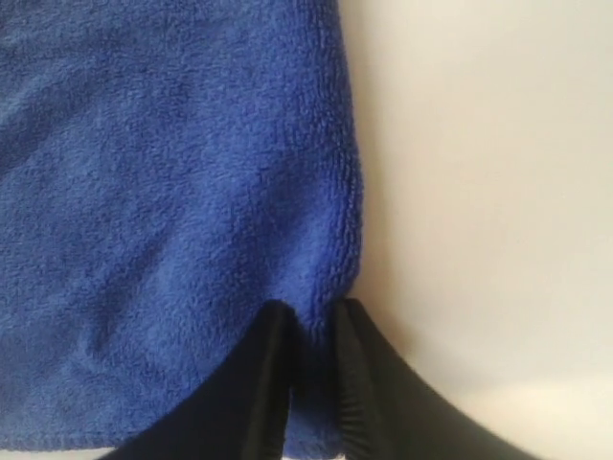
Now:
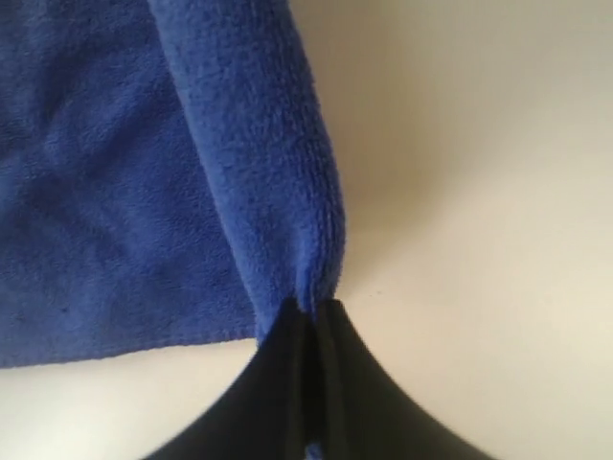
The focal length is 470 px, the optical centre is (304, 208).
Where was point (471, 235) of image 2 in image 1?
out of view
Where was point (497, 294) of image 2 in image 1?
out of view
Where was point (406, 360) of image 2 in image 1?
out of view
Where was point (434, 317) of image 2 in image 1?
out of view
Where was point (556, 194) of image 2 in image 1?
out of view
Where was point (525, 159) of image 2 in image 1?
out of view
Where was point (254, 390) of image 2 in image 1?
on the gripper
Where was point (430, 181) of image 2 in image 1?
out of view
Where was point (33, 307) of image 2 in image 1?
out of view
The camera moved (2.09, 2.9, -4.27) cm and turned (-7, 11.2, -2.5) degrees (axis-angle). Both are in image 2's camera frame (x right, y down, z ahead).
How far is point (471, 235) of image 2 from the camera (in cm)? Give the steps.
Same point in image 1: out of view, so can't triangulate
Estimated depth: about 17.3 cm
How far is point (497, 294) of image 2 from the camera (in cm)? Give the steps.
Same point in image 1: out of view, so can't triangulate
Estimated depth: about 17.5 cm
